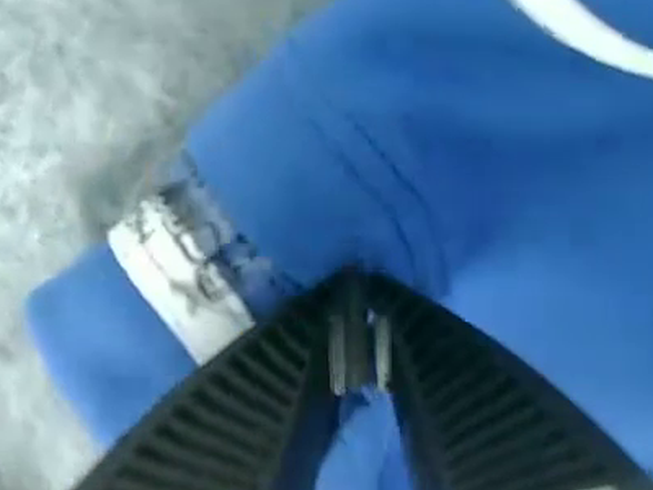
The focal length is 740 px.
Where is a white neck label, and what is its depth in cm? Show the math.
Position in the image: (177, 265)
Edge pixels: (149, 303), (213, 250)
Size in the image = sqrt((213 - 149)^2 + (303 - 250)^2) = 83 px
True size ≈ 1.3 cm
Depth = focal length * true size / size in the image = 740 * 1.3 / 83 = 11.6 cm
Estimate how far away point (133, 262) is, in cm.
11.2
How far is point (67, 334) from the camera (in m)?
0.114
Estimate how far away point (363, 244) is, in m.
0.118
